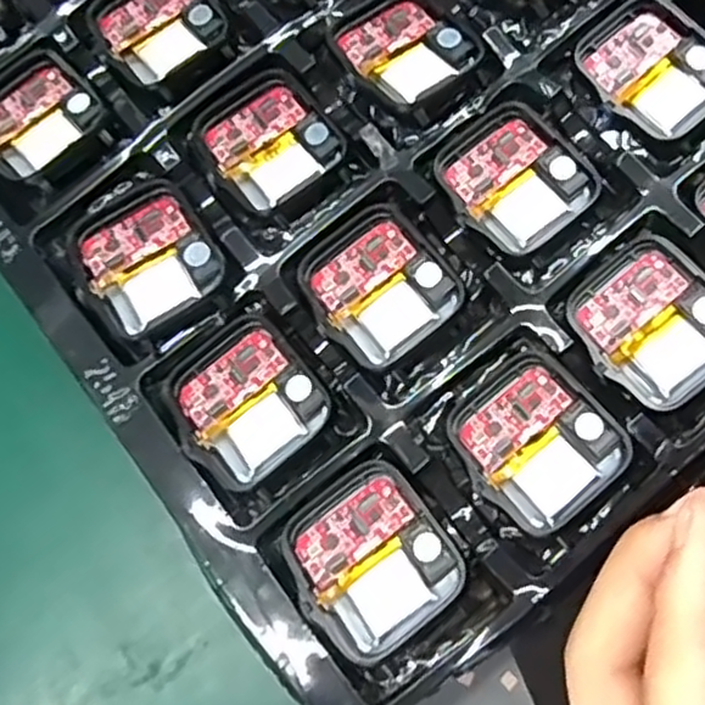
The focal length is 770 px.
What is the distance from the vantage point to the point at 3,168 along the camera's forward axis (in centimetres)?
24.5

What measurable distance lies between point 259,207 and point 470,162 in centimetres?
6.4

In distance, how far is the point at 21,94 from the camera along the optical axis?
252 mm

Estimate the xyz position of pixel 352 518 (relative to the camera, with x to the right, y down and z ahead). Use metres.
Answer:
(0.002, 0.042, 0.208)

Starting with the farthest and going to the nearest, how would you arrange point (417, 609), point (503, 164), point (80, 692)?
point (80, 692)
point (503, 164)
point (417, 609)

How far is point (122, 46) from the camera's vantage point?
247 mm

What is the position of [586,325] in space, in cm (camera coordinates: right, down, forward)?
(6.6, -0.8, 20.4)

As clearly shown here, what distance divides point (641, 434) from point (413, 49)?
5.24 inches

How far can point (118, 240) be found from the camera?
0.762ft

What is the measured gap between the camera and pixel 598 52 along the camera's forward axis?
0.215 metres

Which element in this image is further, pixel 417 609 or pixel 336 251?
pixel 336 251

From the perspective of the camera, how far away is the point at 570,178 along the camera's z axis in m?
0.210

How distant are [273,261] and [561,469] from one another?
0.327 ft

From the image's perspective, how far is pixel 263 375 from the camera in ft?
0.727

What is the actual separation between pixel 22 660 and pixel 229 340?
0.360 feet

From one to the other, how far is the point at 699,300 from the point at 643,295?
0.015 metres

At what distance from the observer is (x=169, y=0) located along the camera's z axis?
248 millimetres

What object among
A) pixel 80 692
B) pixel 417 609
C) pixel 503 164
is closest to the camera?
pixel 417 609

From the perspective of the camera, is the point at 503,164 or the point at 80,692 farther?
the point at 80,692

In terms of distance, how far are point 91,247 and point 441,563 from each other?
134mm

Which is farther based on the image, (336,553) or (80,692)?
(80,692)

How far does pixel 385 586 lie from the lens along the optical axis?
20.1 centimetres

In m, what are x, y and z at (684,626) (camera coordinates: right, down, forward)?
(0.066, 0.053, 0.147)
